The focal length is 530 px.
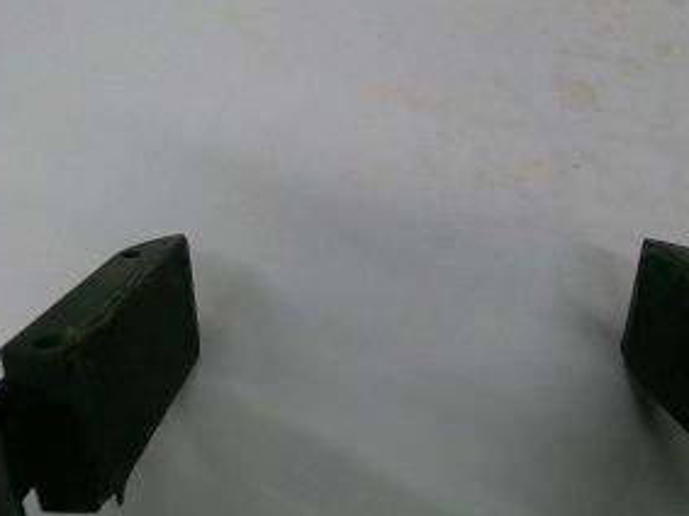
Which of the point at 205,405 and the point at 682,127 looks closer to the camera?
the point at 205,405

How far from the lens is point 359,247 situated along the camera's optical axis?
0.113 metres

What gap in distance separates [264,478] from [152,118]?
86 mm

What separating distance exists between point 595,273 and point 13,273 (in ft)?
0.396

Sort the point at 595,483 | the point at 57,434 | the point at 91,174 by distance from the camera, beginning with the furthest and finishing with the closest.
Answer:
the point at 91,174 → the point at 595,483 → the point at 57,434

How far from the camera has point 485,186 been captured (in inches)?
4.67

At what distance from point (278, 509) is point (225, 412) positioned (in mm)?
20

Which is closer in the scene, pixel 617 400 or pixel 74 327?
pixel 74 327

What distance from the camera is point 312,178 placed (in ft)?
0.395

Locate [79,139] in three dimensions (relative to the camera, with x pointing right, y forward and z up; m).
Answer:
(-0.062, 0.126, 0.028)

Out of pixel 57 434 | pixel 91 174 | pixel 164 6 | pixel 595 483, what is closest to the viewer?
pixel 57 434

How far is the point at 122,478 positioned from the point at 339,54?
10.9 centimetres

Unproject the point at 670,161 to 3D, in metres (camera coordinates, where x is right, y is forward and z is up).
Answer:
(0.077, 0.120, 0.023)

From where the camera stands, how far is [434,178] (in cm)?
12.0

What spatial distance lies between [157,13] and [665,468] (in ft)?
0.521

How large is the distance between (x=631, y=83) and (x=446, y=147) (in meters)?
0.053

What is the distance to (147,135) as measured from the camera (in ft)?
0.413

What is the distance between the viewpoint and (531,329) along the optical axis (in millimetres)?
104

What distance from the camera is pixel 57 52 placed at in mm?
138

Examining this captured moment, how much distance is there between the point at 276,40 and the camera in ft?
0.455

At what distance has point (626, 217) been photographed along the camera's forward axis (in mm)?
114

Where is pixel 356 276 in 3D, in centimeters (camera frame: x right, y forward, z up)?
(0.3, 11.0, -0.4)
